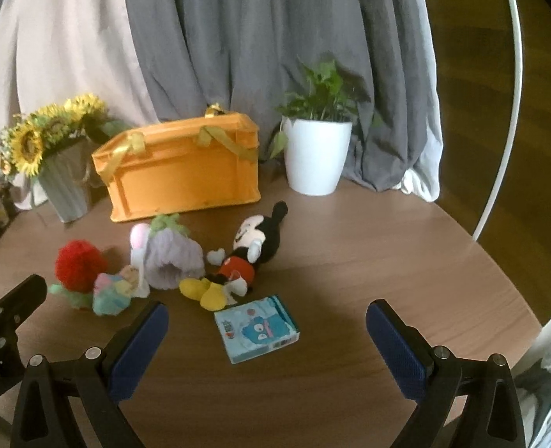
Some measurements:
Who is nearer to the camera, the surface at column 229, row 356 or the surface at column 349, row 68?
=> surface at column 229, row 356
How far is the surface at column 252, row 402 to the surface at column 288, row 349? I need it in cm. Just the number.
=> 6.7
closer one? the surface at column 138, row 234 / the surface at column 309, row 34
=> surface at column 138, row 234
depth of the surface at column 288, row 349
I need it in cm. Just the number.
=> 21.8
